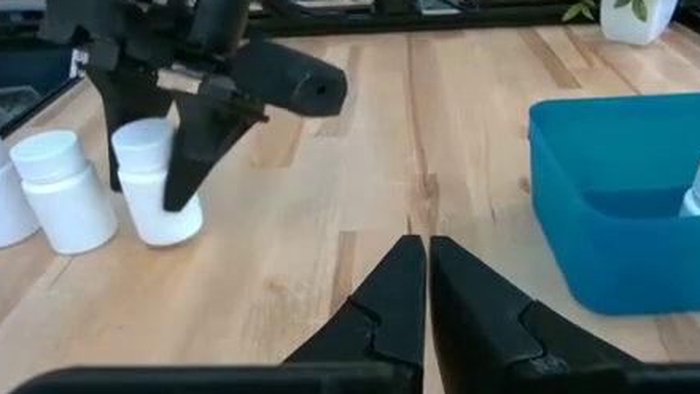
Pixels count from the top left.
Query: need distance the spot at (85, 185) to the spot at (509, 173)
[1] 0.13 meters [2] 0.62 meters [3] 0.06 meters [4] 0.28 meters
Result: [4] 0.28 meters
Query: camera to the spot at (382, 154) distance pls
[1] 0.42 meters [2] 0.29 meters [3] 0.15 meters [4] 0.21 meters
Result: [1] 0.42 meters
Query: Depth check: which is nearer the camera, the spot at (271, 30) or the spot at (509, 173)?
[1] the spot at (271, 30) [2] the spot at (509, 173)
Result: [2] the spot at (509, 173)
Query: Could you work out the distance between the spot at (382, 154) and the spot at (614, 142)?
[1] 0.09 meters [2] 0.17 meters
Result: [2] 0.17 meters
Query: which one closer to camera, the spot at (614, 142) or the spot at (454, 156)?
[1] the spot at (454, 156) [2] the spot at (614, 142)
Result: [2] the spot at (614, 142)
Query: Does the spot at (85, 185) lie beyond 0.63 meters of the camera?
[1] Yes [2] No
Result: [2] No
